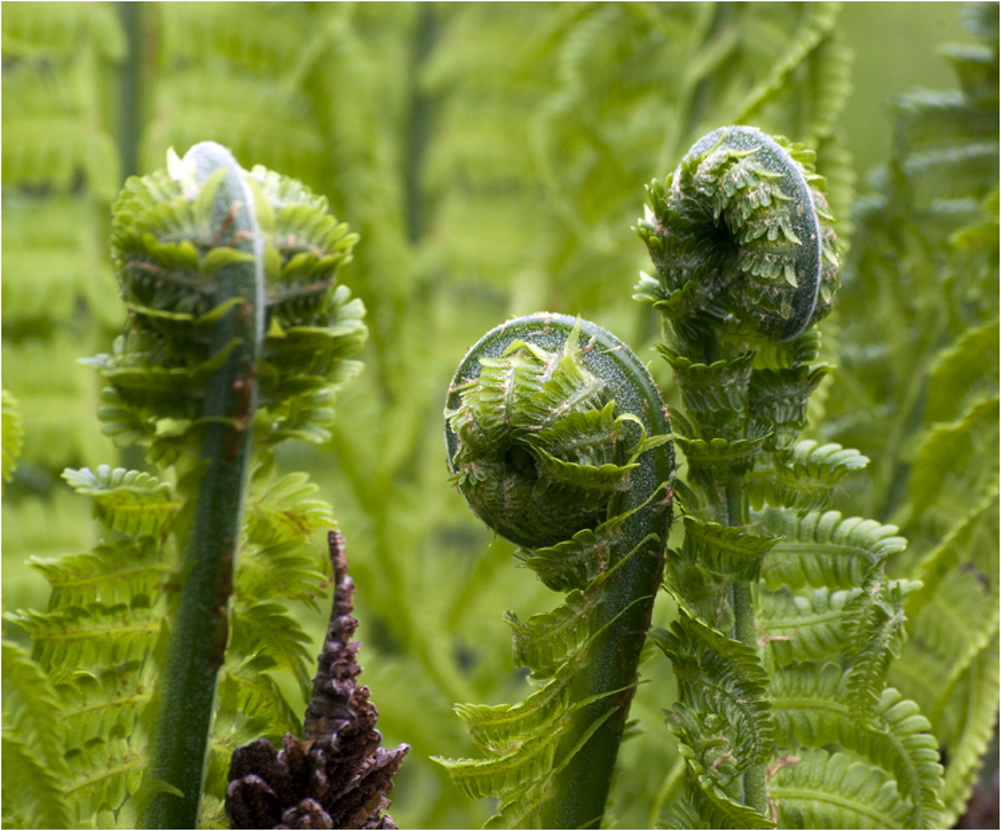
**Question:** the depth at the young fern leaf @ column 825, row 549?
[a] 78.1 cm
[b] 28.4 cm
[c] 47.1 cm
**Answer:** b

